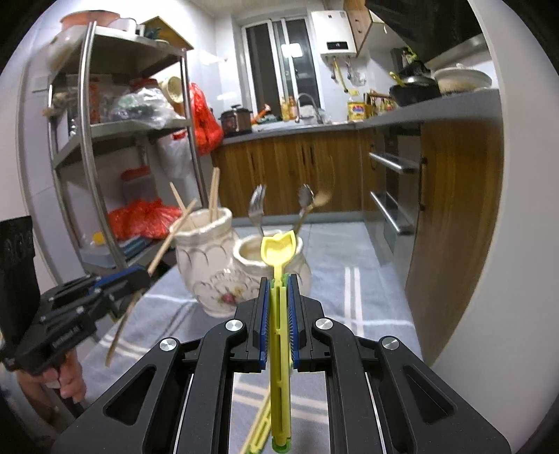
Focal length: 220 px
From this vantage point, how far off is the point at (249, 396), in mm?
about 164 mm
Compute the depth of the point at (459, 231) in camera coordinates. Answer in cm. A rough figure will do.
about 32 cm
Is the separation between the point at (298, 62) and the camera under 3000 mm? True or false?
true
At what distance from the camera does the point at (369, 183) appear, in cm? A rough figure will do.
about 129 cm
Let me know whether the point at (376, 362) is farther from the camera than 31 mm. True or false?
true
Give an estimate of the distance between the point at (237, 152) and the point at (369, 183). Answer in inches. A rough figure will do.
about 41 in
